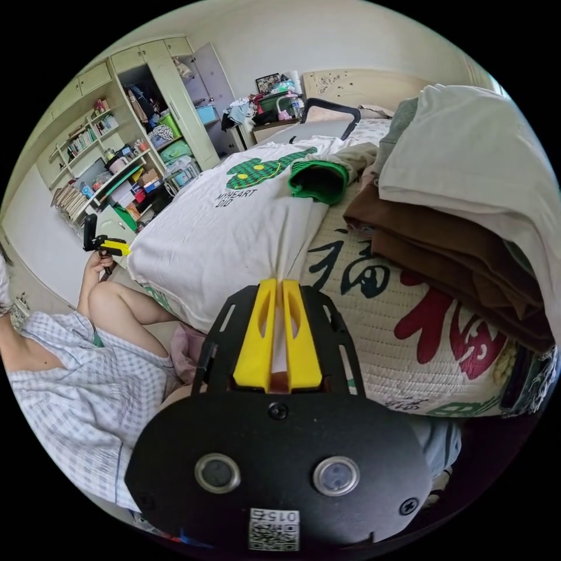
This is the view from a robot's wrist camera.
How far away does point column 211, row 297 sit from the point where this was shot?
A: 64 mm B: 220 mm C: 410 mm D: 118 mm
B
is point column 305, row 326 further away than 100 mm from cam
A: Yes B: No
B
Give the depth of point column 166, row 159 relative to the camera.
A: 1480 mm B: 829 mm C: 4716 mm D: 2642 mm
A
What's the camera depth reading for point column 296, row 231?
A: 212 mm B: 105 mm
A
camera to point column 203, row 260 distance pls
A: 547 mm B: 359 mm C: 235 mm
C
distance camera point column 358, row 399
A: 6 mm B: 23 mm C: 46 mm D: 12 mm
C
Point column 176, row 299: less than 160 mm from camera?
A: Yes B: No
B
